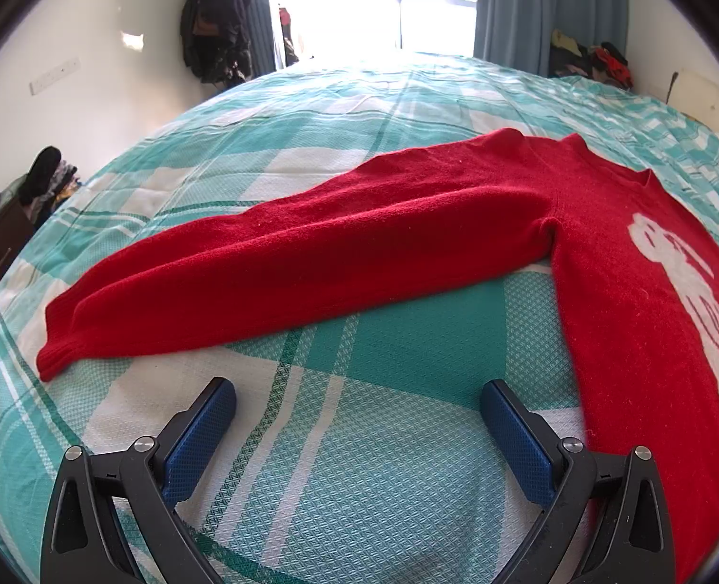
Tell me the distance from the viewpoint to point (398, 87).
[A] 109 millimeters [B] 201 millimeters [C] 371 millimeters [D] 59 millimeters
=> [C]
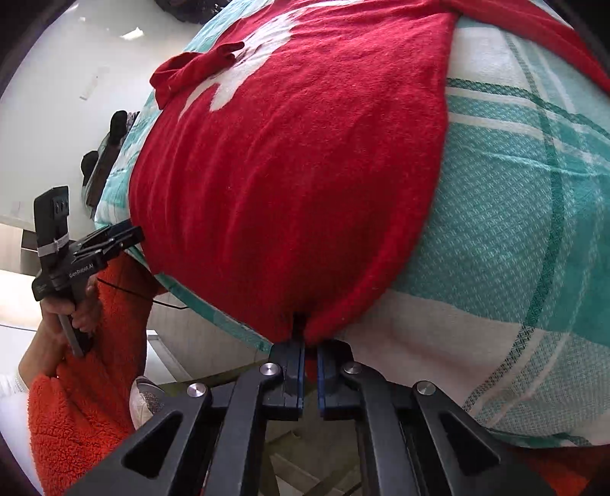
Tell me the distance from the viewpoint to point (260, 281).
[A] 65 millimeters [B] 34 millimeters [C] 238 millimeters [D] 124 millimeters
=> [D]
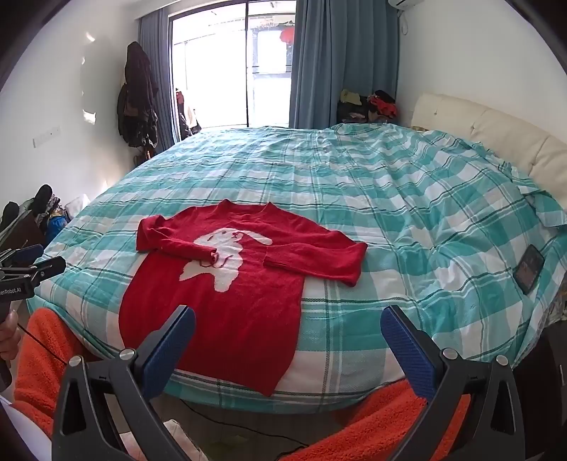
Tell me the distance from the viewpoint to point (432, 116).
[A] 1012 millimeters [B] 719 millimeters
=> [A]
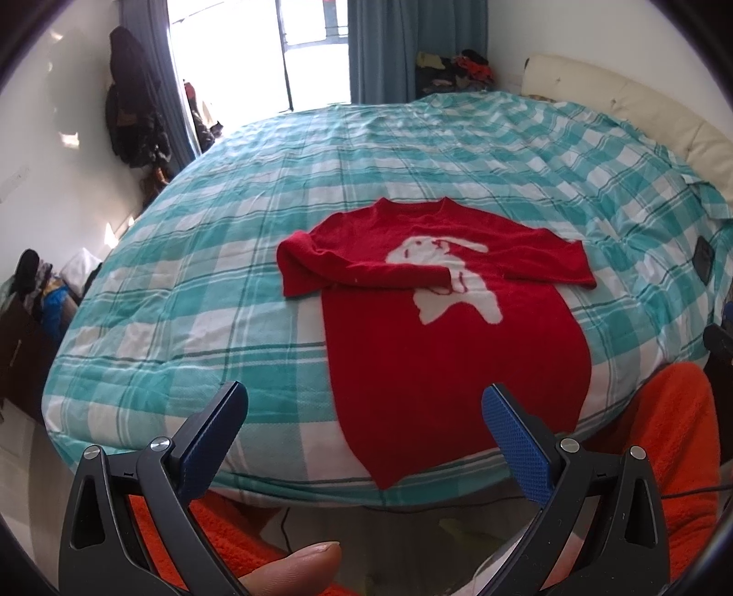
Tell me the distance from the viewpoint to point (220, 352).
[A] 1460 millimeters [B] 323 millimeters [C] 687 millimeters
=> [B]
